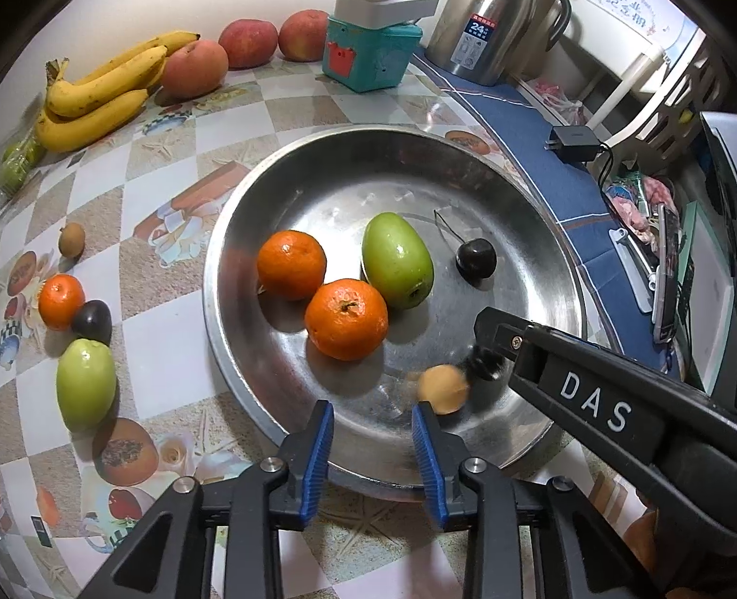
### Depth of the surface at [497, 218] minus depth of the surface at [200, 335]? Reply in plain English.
Subtracting the depth of the surface at [200, 335] from that of the surface at [497, 218] gives 67 millimeters.

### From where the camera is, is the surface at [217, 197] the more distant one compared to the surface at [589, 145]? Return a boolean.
False

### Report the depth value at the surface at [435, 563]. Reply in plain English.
From the look of it, the surface at [435, 563] is 118 millimeters from the camera.

